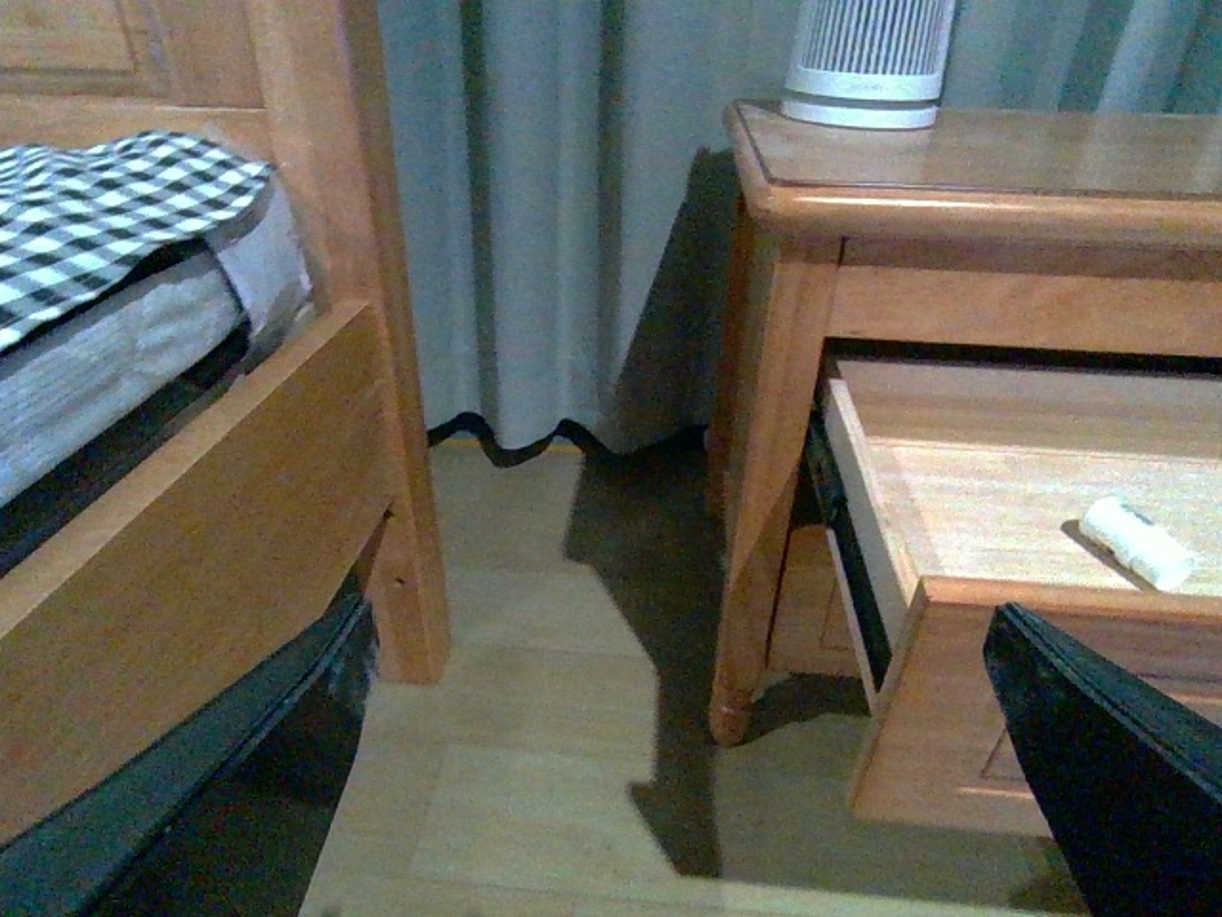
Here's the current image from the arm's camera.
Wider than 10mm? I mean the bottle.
yes
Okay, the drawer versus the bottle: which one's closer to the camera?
drawer
